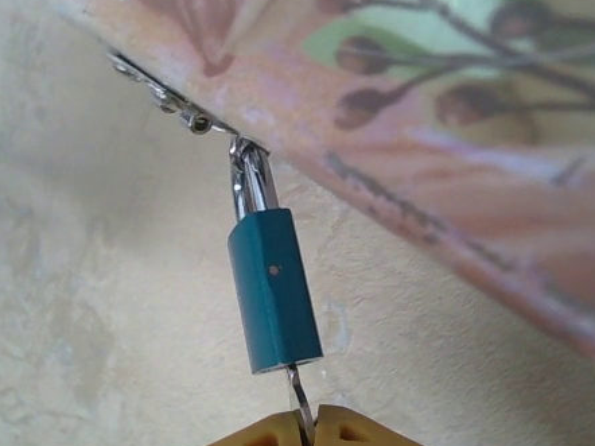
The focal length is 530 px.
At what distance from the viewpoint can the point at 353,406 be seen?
0.132m

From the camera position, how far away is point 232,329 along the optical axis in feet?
0.559

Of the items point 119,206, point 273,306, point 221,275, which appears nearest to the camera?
point 273,306

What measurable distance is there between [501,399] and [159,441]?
0.131m

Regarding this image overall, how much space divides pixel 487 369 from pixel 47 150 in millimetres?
289

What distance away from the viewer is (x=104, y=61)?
0.918 feet

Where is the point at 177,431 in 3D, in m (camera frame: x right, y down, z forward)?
(-0.042, 0.073, 0.182)

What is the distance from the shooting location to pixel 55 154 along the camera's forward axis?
0.306 metres

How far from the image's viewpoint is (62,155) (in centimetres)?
30.0

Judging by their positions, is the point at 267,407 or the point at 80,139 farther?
the point at 80,139

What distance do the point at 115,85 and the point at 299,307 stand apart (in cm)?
22.2

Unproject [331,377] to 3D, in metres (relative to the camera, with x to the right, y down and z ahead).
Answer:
(0.009, 0.041, 0.139)

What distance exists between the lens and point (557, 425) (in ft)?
0.321

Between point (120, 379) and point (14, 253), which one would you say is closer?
point (120, 379)

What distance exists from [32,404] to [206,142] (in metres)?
0.179

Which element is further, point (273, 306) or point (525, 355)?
point (525, 355)

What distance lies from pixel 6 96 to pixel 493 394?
1.342 feet

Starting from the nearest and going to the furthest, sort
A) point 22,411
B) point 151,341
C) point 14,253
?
point 151,341
point 22,411
point 14,253

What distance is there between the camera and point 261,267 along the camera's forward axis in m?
0.080

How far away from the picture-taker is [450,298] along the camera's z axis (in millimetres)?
119

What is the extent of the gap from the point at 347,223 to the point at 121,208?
13.3 cm

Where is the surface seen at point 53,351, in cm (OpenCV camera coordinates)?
(-12.4, 6.5, 26.6)

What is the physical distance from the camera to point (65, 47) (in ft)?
1.064
